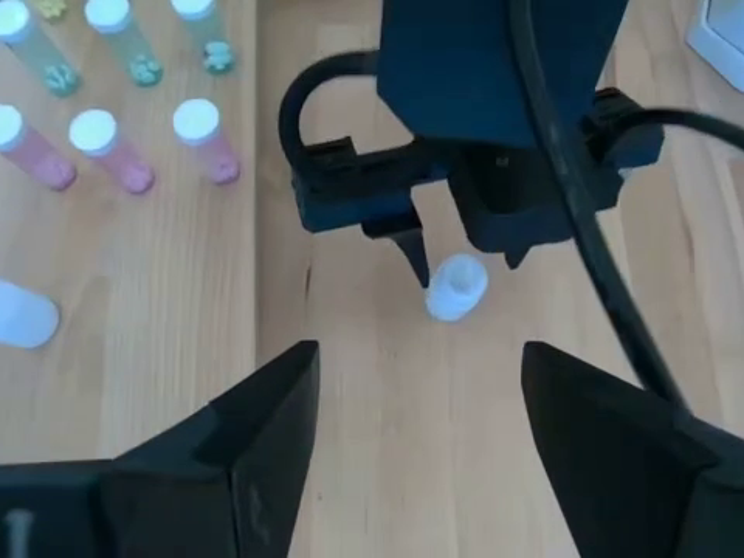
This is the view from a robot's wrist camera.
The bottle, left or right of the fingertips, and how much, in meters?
Right: 0.044 m.
